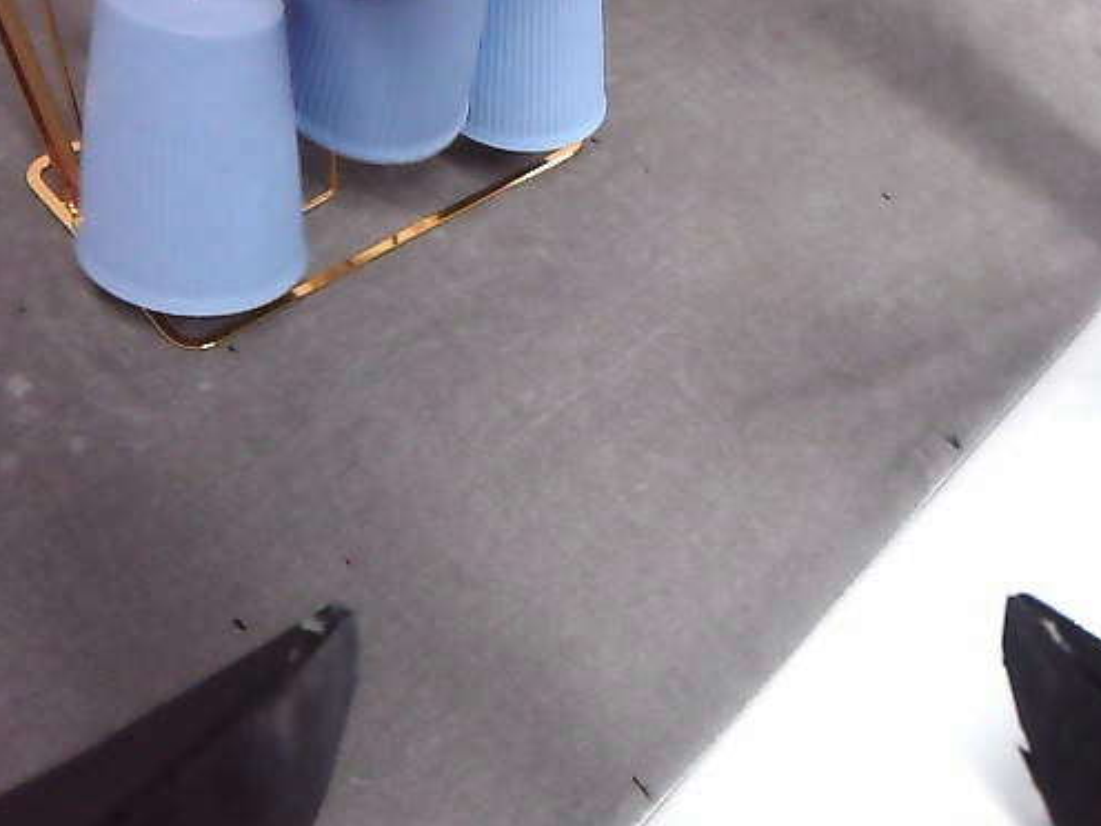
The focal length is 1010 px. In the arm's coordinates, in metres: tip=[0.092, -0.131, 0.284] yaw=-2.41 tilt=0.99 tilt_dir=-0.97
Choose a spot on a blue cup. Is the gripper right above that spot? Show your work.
Blue cup: pixel (189, 165)
Spot straight below the gripper: below the image
Gap right in the image ≈ -0.142 m
Gap up in the image ≈ 0.213 m
Image right, in the arm's axes = (cos(yaw), sin(yaw)) = (cos(-2.41), sin(-2.41)) = (-0.744, -0.668)
Image up, in the arm's axes = (-sin(yaw), cos(yaw)) = (0.668, -0.744)
Move = gap right * image right + gap up * image up = -0.142 * (-0.744, -0.668) + 0.213 * (0.668, -0.744) = (0.248, -0.064) m
Goal = tip + move = (0.092, -0.131) + (0.248, -0.064) = (0.340, -0.195) m
Distance to move = sqrt(0.248^2 + (-0.064)^2) = 0.256 m
Lined up (within 0.02 m)? 0.256 >= 0.02, so no
